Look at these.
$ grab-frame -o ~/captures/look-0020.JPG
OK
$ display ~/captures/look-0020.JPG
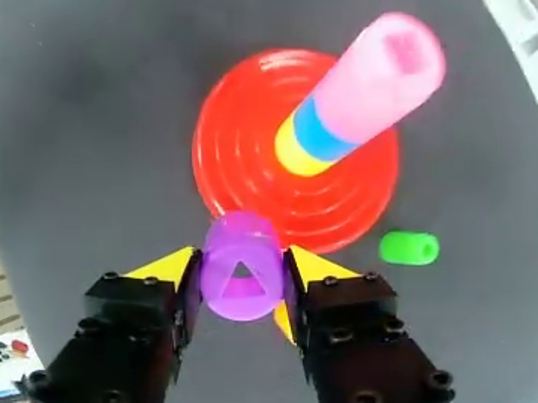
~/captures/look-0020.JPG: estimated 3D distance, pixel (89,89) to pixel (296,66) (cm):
18.5
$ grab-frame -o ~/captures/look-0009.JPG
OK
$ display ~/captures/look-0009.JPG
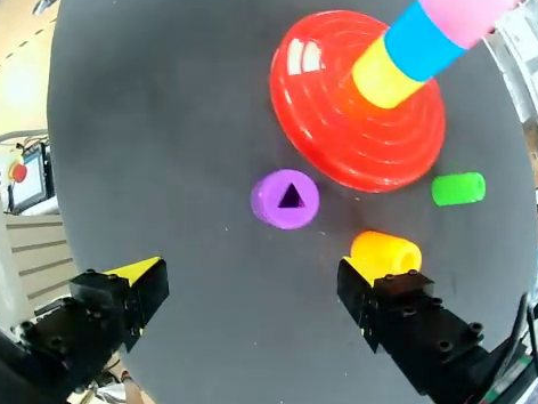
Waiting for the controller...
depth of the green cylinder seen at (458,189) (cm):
16.3
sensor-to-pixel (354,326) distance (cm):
18.2
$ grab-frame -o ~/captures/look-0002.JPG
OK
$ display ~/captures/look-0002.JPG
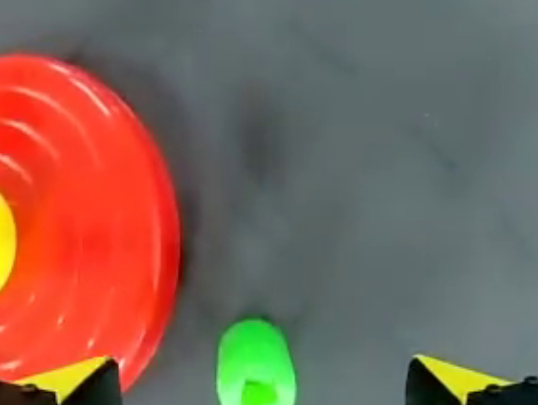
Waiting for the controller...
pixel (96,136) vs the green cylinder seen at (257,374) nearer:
green cylinder seen at (257,374)
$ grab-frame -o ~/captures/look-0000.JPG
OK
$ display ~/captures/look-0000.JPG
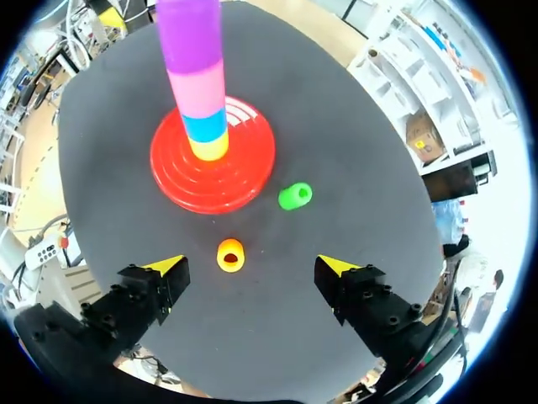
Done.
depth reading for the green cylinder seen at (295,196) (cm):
18.6
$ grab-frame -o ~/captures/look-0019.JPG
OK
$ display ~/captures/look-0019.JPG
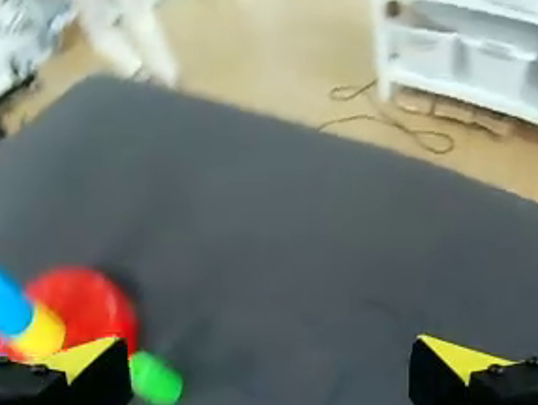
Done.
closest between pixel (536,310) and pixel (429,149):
pixel (536,310)
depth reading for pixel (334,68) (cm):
191.0
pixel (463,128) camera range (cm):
141.4
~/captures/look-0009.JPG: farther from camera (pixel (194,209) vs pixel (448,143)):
pixel (448,143)
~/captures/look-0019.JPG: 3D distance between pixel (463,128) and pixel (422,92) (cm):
24.0
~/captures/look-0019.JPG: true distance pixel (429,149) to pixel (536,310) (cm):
122.0
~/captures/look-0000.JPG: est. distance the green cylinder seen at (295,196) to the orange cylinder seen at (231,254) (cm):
9.0
